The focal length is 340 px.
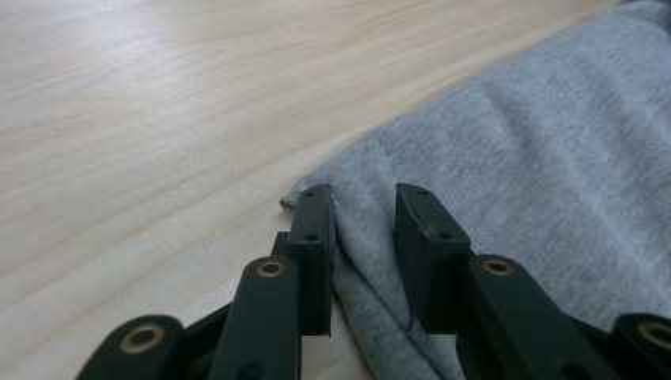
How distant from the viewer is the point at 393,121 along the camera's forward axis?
0.13 meters

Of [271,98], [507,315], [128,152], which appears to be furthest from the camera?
[271,98]

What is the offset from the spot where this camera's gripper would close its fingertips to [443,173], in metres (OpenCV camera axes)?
(0.027, -0.013, 0.001)

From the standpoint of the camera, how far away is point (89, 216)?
0.11 metres

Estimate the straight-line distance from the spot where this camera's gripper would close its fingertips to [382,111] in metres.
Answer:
0.06

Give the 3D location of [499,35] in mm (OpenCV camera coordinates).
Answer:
(90, -85, 187)

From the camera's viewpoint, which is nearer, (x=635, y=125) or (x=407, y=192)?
(x=407, y=192)

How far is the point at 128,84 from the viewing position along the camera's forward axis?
0.14 meters

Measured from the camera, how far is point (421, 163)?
0.379ft

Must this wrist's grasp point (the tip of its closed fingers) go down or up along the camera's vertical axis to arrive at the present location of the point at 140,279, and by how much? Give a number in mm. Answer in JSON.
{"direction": "down", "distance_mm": 19}

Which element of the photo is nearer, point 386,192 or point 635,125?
point 386,192

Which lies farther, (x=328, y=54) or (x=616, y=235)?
(x=328, y=54)

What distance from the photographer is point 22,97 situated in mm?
131

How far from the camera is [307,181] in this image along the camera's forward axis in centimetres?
10.3

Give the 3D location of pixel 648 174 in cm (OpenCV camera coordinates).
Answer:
(10.9, -0.5, 11.9)

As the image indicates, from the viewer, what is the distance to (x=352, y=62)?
0.16m

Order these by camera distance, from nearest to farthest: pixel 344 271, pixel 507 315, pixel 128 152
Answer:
pixel 507 315 < pixel 344 271 < pixel 128 152

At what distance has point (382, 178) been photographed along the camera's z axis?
0.11 m

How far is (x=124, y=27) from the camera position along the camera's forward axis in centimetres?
15.7

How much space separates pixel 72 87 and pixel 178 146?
5.3cm

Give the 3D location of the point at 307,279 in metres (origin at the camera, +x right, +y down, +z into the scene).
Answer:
(-0.006, 0.019, 0.073)

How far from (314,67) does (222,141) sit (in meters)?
0.06

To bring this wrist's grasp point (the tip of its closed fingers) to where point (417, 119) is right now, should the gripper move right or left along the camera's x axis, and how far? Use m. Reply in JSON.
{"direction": "right", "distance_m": 0.021}

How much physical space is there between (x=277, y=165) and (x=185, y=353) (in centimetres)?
7.9

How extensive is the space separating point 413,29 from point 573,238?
131 millimetres

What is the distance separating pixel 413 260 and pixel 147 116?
0.376ft

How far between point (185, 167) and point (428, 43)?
0.13 m
